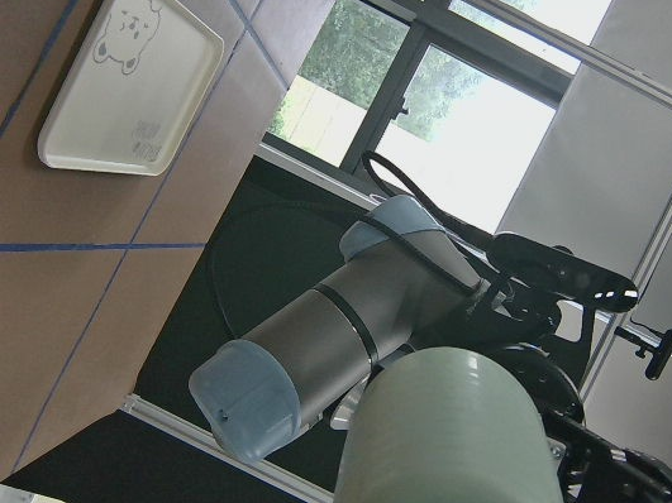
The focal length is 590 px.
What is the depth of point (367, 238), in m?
0.480
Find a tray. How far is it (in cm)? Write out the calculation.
Pixel: (139, 78)
Opposite edges: (93, 169), (178, 1)
Apparent size = √((178 - 93)² + (169 - 1)²) = 188 px
Real size ≈ 22.5 cm
Depth = focal length × real size / apparent size = 590 × 22.5 / 188 = 70.6 cm
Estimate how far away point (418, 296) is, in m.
0.449
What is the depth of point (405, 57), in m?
2.721
